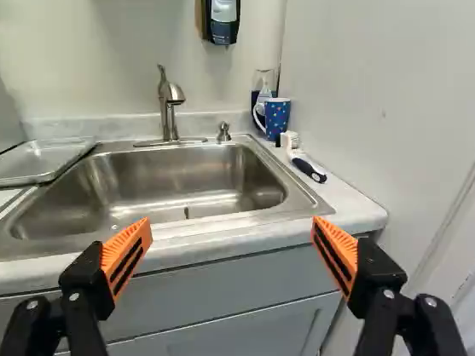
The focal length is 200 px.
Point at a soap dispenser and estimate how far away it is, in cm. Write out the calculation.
Pixel: (223, 3)
Edges: (200, 5), (240, 5)
Size in pixels = 240 − 200 = 40 px
Real size ≈ 12.1 cm
Distance from the camera = focal length × real size / size in pixels = 200 × 12.1 / 40 = 60.5 cm
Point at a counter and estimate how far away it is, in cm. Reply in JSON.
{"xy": [349, 206], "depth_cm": 38.7}
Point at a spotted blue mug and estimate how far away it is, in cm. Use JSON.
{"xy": [275, 117], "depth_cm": 69.6}
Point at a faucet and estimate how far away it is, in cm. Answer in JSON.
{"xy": [170, 101], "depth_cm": 49.8}
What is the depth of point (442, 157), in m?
0.28
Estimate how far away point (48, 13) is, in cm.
59.4
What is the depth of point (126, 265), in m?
0.14
